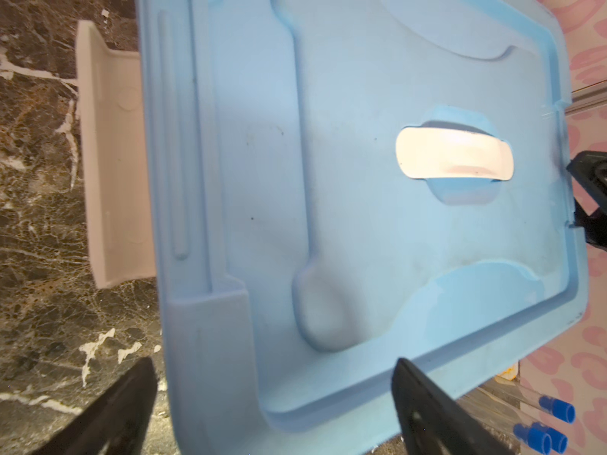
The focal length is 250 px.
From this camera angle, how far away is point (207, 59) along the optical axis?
0.086 m

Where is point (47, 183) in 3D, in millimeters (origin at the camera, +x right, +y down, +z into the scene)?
(-209, -34, 184)

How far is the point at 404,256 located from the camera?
0.464 ft

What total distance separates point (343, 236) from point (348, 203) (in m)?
0.015

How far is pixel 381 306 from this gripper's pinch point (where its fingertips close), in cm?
6.5

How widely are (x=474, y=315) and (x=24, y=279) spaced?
32.0 centimetres

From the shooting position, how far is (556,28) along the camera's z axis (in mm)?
240

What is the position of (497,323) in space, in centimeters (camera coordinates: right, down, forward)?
(12.0, 5.6, 17.8)

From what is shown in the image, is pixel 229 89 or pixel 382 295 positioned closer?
pixel 229 89

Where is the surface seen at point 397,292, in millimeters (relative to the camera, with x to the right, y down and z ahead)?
(46, 31, 137)

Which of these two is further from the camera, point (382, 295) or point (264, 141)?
point (382, 295)

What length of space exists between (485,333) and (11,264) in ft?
1.094

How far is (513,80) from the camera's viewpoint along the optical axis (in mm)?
213

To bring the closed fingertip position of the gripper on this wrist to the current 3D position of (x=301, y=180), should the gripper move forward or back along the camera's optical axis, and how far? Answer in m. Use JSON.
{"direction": "forward", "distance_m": 0.020}

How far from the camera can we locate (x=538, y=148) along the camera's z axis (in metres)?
0.225

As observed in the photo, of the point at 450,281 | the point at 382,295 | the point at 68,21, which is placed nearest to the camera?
the point at 382,295

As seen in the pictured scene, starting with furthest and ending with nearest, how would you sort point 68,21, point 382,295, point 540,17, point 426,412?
point 540,17 > point 68,21 > point 382,295 > point 426,412

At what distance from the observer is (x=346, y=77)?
13.0cm

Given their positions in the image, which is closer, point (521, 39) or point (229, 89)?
point (229, 89)

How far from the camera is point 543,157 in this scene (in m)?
0.229

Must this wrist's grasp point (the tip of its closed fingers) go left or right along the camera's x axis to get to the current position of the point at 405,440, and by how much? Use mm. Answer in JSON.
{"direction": "right", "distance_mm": 47}

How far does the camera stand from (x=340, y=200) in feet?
0.404

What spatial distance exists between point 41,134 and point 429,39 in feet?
0.956

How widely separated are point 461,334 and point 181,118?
178 mm

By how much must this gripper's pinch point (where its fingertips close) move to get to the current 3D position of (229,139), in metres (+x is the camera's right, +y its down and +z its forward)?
(-0.016, -0.083, 0.003)

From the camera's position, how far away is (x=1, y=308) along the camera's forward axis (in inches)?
6.53

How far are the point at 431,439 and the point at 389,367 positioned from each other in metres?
0.054
